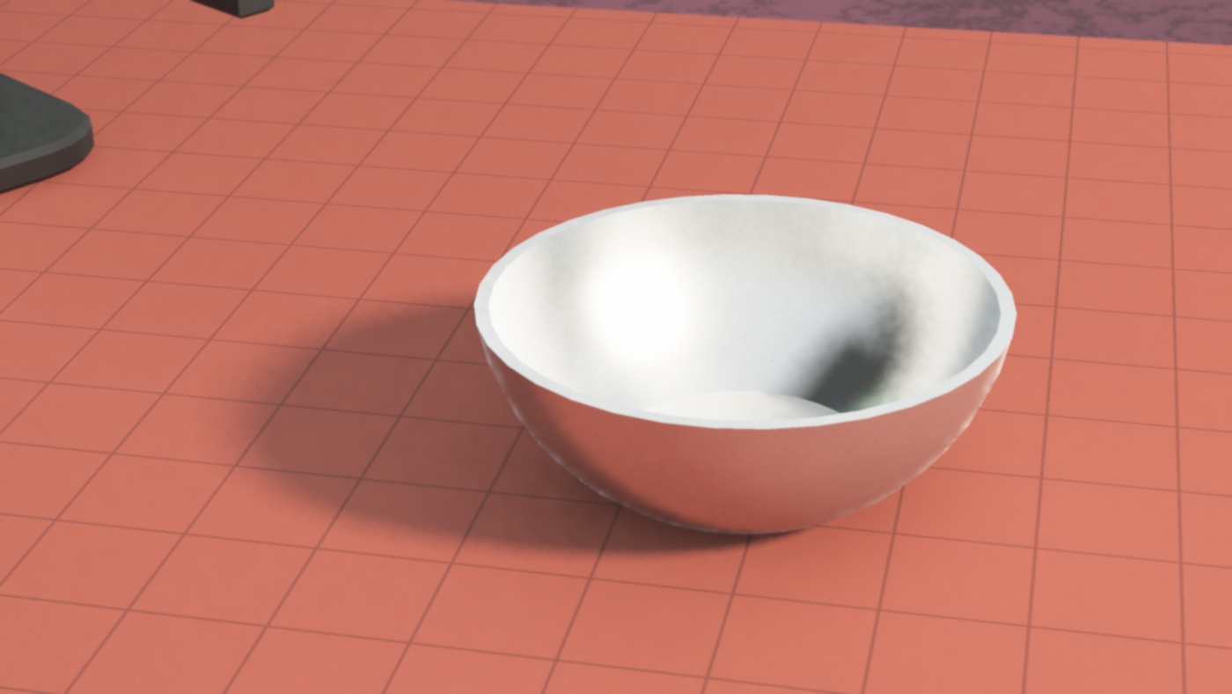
Operator: Relative to the camera, is the point at (1220, 597) nearer than the bowl near (744, 351)? Reply YES or NO.
Robot: YES.
Operator: What's the depth of the point at (951, 492) in this frame in cm? Round it. Leave out the unit.
Robot: 45
Operator: Estimate the camera's range to the point at (554, 311). Give it in cm. Round it. Leave out the unit.
Robot: 47
Operator: Distance from the bowl near (744, 351) to the point at (1220, 597) in cm? Round it. Leave out the unit.
Robot: 12
Operator: does the point at (492, 160) sit further than 90 centimetres away from the lens
Reply YES or NO.
Robot: NO.
Operator: How far is the point at (1185, 605) to the point at (554, 311) in cm? Round it. Leave out the unit.
Robot: 14
Operator: is the camera less than 25 centimetres away from the point at (54, 304)
Reply YES or NO.
Robot: NO.
